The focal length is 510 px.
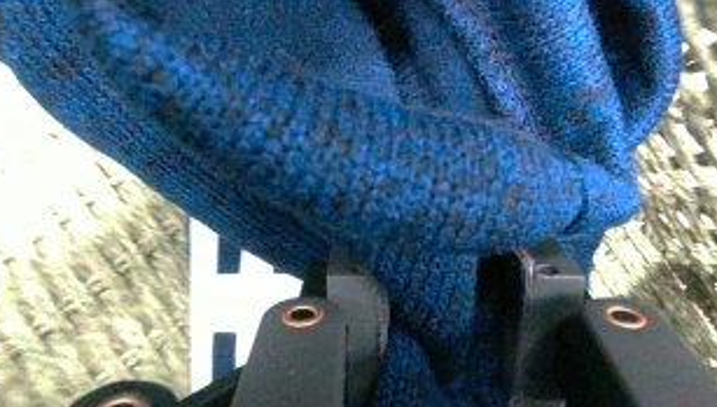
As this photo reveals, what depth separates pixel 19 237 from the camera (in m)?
0.170

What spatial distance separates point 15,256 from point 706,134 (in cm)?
20.8

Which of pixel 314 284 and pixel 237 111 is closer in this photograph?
pixel 237 111

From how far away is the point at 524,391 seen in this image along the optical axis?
7.9 cm

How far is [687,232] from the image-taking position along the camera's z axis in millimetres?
158

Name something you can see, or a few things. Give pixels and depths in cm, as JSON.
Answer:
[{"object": "dark blue knitted garment", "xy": [360, 134], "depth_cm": 7.1}]

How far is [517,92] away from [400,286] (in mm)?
38

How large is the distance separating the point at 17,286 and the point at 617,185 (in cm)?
18.0

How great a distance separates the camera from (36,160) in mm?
171

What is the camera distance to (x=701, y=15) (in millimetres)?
91

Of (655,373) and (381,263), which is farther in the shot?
(381,263)

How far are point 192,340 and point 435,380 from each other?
0.105 metres

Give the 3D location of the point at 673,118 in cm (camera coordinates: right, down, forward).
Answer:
(8.5, -2.3, 13.1)

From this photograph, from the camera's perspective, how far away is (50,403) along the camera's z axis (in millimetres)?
170

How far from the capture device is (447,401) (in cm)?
8.8

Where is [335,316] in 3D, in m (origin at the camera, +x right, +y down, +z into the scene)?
(-0.003, 0.016, 0.073)

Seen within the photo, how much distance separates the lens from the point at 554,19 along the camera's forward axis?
7.8cm
